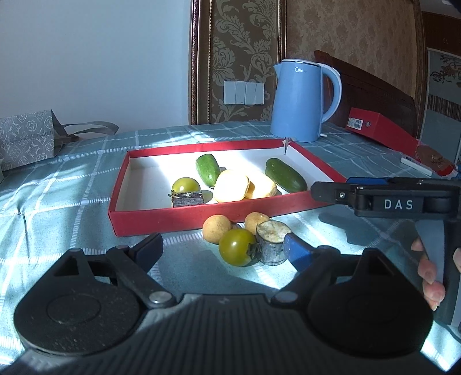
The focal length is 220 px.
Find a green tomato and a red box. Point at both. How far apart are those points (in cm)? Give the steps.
Green tomato: at (236, 241), depth ≈ 17.5 cm
Red box: at (368, 124), depth ≈ 61.1 cm
Gap in the image plane ≈ 56.3 cm
Depth gap = 61.1 − 17.5 = 43.6 cm
Total distance = √(gap in the image plane² + depth gap²) = √(56.3² + 43.6²) = 71.2 cm
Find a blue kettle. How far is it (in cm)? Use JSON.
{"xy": [298, 116], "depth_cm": 54.3}
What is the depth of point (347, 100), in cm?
95.4
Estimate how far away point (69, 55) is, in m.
0.492
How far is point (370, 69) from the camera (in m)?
1.093
